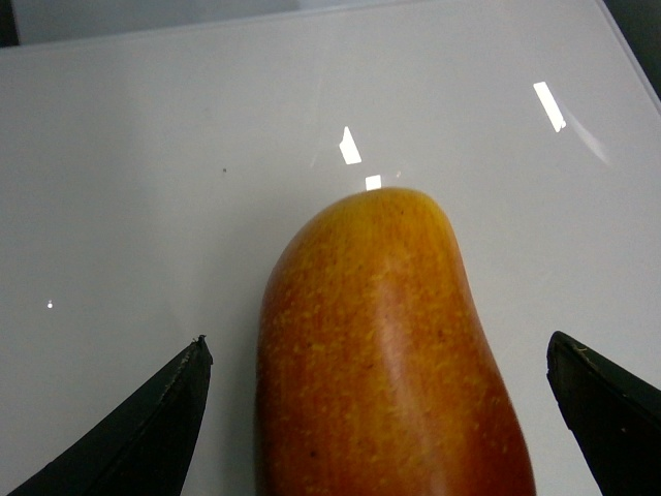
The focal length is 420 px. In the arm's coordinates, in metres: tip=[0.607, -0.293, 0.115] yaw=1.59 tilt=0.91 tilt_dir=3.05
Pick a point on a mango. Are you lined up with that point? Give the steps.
Mango: pixel (386, 363)
Spot straight below the gripper: (377, 351)
Offset right in the image ≈ -0.003 m
Offset up in the image ≈ -0.005 m
Image right, in the arm's axes = (cos(yaw), sin(yaw)) = (cos(1.59), sin(1.59)) = (-0.019, 1.000)
Image up, in the arm's axes = (-sin(yaw), cos(yaw)) = (-1.000, -0.019)
Move = offset right × image right + offset up × image up = -0.003 × (-0.019, 1.000) + (-0.005) × (-1.000, -0.019) = (0.005, -0.003) m
New position = tip + move = (0.607, -0.293) + (0.005, -0.003) = (0.612, -0.296) m
Length of the move = √(0.005² + (-0.003)²) = 0.006 m
Lined up (within 0.02 m)? 0.006 < 0.02, so yes
